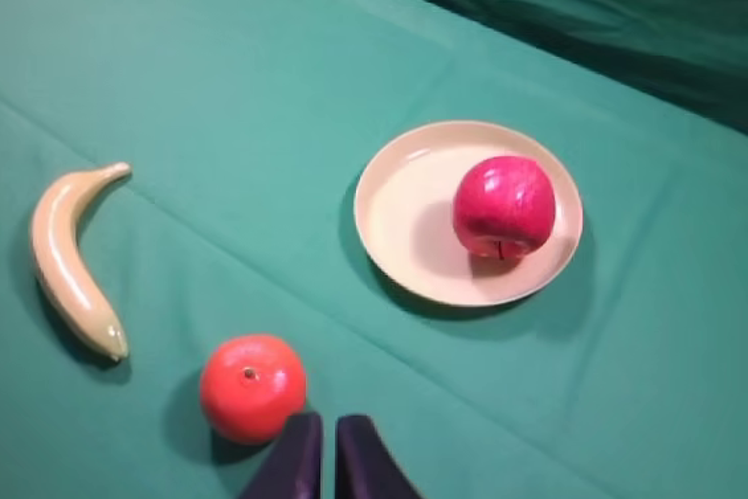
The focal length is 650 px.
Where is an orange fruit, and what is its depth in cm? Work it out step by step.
Position in the image: (250, 387)
Endpoints: (211, 427), (290, 348)
Apparent span = sqrt((290 - 211)^2 + (427 - 348)^2) = 112 px
Real span: about 7.0 cm
Distance = focal length * real span / apparent span = 650 * 7.0 / 112 = 40.6 cm
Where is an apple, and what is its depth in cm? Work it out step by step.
Position in the image: (505, 205)
Endpoints: (453, 207), (556, 207)
Apparent span = 556 - 453 = 103 px
Real span: about 7.0 cm
Distance = focal length * real span / apparent span = 650 * 7.0 / 103 = 44.2 cm
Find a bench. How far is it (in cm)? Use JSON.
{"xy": [589, 434], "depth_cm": 44.8}
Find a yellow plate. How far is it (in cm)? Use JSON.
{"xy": [411, 223], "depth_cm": 53.3}
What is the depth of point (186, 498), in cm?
44.2
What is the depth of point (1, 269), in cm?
53.9
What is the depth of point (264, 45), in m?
0.65
